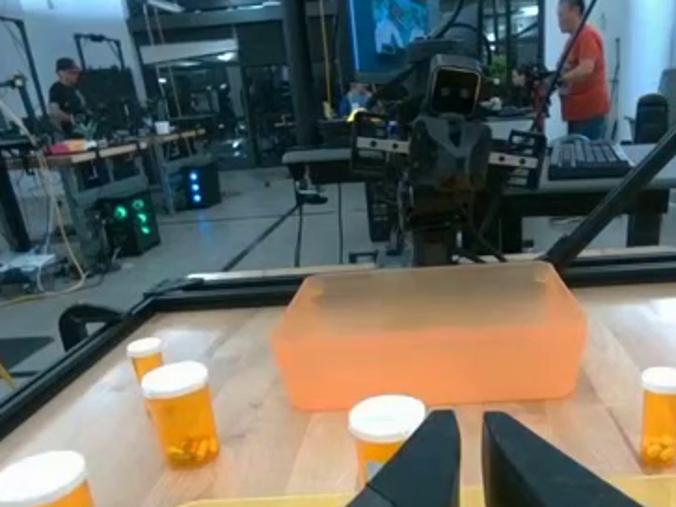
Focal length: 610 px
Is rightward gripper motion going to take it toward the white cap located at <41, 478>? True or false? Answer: False.
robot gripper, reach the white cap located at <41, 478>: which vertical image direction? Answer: Down.
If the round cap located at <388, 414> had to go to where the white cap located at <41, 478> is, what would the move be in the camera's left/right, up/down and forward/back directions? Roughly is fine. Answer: Left by 7 inches / down by 1 inch / back by 1 inch.
